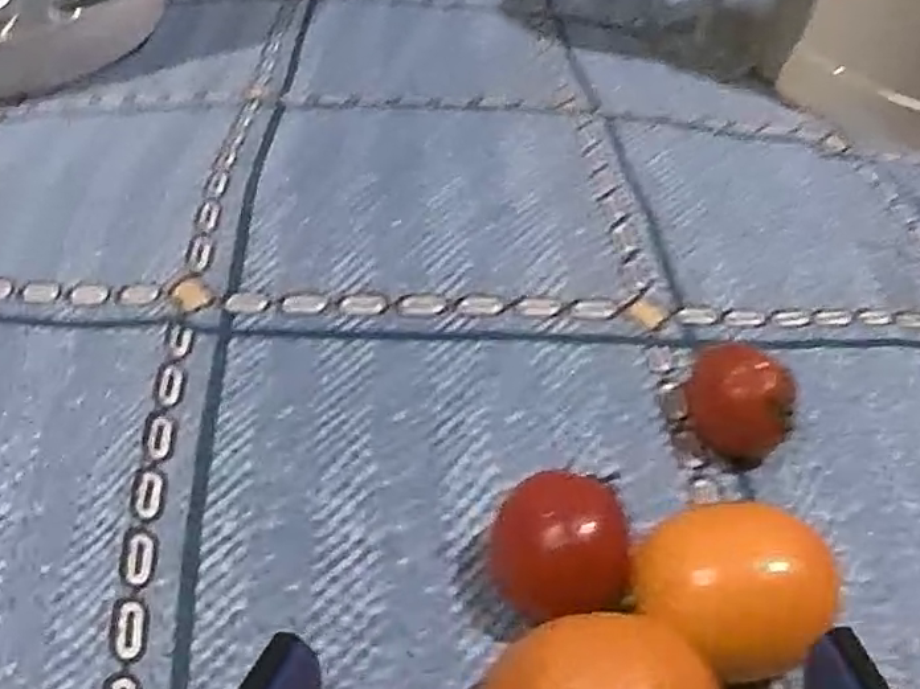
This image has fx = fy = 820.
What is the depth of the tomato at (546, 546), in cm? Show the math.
Real size ≈ 2.7 cm
Endpoints: (485, 558), (629, 531)
Size in pixels = √((629 - 485)² + (558 - 531)²) = 147 px
Depth = focal length · real size / size in pixels = 820 · 2.7 / 147 = 15.1 cm
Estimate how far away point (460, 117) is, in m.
0.293
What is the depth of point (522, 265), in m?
0.235
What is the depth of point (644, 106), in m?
0.329
